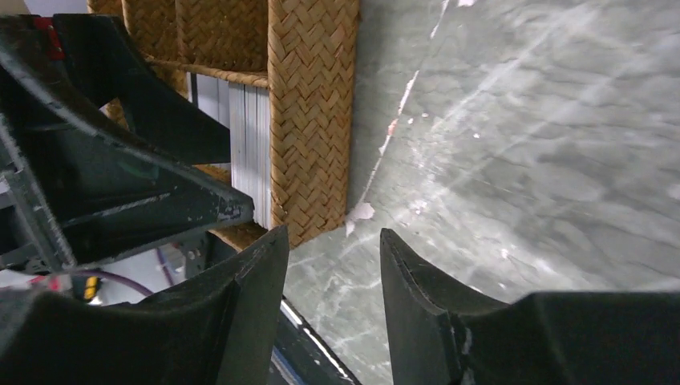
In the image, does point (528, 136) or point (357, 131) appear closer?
point (528, 136)

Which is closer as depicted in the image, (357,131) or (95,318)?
(95,318)

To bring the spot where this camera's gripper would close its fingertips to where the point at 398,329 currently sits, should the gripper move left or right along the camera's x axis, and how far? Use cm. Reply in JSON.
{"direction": "right", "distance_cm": 2.0}

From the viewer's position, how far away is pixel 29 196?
5.19 inches

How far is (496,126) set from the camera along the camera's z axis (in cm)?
15.8

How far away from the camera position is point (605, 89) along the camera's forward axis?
12.9 centimetres

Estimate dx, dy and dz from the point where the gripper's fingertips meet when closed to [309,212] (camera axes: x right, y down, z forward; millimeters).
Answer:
(-16, -6, 54)

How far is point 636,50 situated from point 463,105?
0.065 metres

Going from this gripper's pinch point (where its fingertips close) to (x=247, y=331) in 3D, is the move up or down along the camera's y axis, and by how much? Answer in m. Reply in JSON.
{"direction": "down", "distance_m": 0.018}

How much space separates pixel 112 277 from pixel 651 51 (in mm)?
456

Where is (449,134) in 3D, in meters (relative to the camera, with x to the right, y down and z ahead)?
(0.052, -0.028, 0.174)

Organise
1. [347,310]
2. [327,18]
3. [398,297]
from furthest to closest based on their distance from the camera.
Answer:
[347,310] → [327,18] → [398,297]

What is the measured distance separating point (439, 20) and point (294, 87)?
0.076 metres

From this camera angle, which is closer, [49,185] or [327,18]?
[49,185]

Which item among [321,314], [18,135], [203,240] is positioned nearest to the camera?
[18,135]

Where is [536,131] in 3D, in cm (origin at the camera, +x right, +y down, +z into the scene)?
(8.1, -2.5, 14.7)

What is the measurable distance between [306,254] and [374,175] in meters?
0.099

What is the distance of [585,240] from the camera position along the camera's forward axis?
0.145 meters

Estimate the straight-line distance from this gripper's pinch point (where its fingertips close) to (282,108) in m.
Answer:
0.067

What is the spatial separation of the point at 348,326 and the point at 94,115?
8.14 inches

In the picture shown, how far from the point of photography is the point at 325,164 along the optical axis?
202mm

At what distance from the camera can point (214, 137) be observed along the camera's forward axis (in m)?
0.251

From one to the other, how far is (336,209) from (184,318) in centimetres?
16.8

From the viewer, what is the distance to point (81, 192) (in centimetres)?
15.1

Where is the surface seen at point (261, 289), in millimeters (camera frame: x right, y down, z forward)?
(-25, 29, 103)

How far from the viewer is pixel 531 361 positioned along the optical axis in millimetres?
35

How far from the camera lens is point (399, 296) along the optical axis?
94 mm
